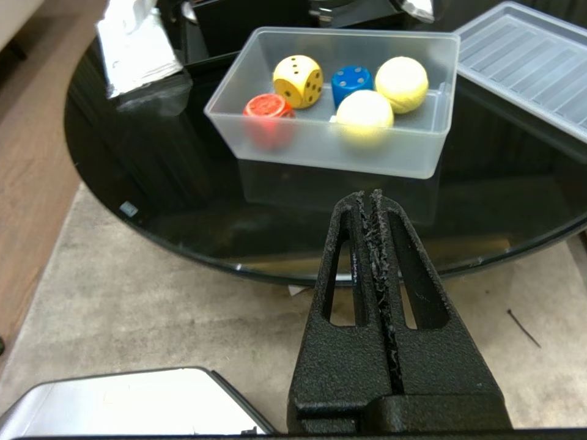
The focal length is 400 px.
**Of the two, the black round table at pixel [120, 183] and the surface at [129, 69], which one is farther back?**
The surface at [129, 69].

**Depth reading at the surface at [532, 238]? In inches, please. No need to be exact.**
14 inches, roughly.

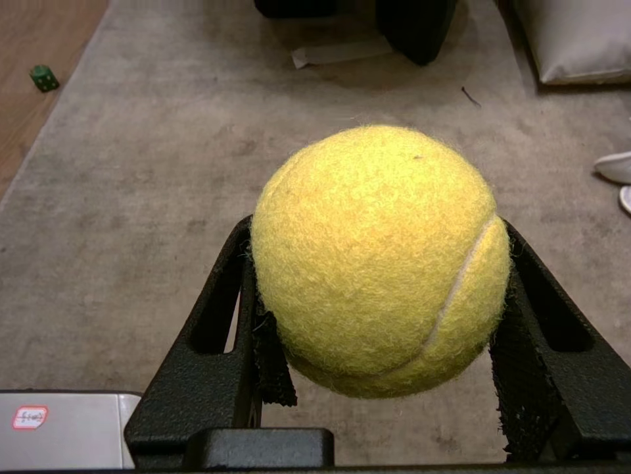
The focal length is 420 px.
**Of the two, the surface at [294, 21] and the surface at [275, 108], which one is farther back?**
The surface at [294, 21].

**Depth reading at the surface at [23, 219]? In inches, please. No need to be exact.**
35 inches, roughly.

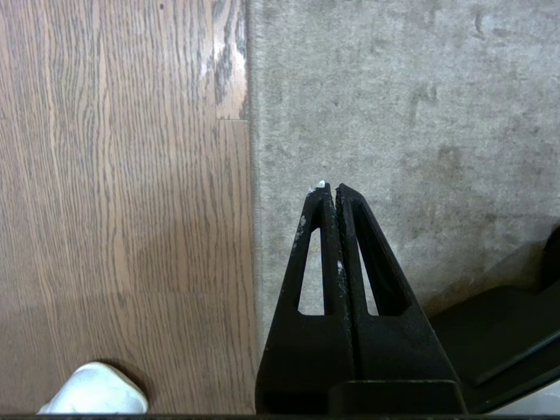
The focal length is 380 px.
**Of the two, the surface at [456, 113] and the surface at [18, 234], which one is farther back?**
The surface at [18, 234].

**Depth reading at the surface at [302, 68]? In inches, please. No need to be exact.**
17 inches, roughly.

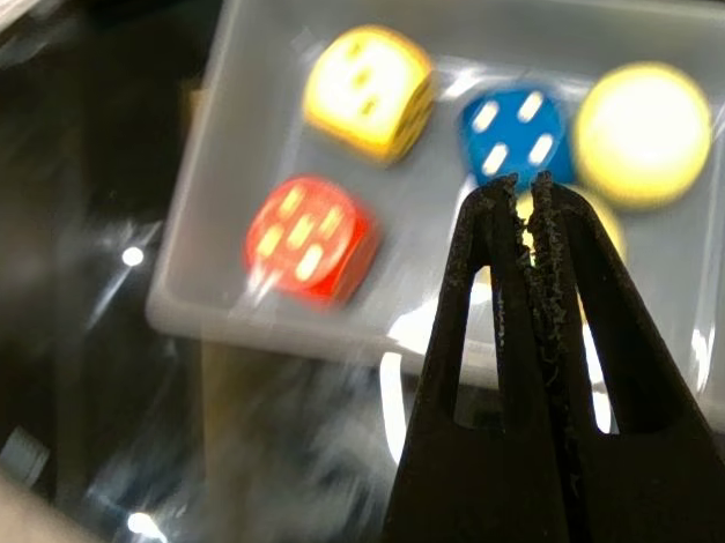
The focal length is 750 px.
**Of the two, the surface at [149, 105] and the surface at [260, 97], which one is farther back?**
The surface at [149, 105].

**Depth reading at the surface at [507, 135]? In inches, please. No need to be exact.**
14 inches, roughly.

